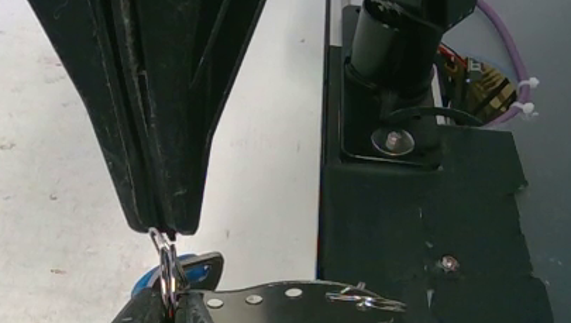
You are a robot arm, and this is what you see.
does pixel 426,189 exceed 30 centimeters in distance from the camera
True or false?
true
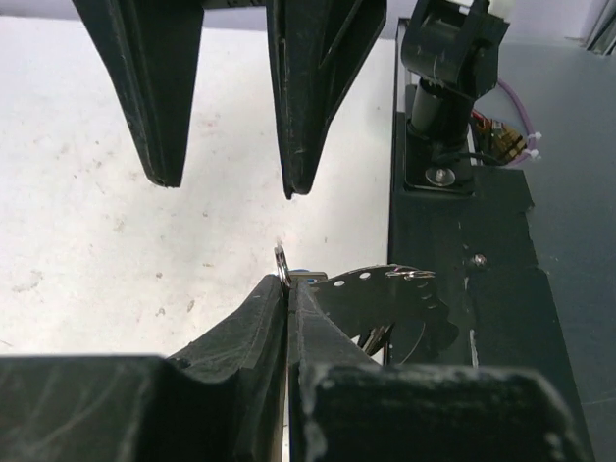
does pixel 590,365 exceed 70 centimeters in distance from the camera
True or false?
false
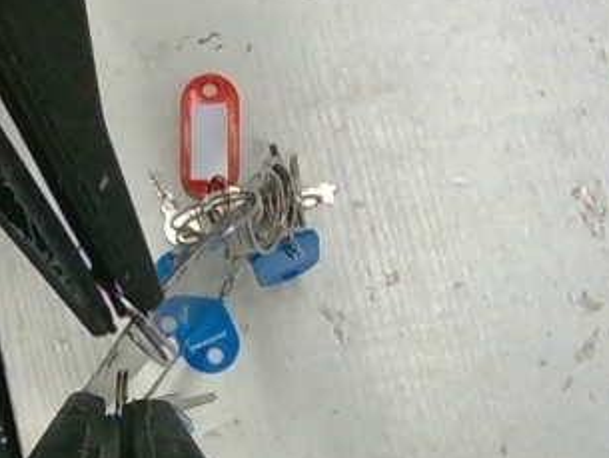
does pixel 600,415 exceed 60 centimeters in distance from the camera
True or false?
false
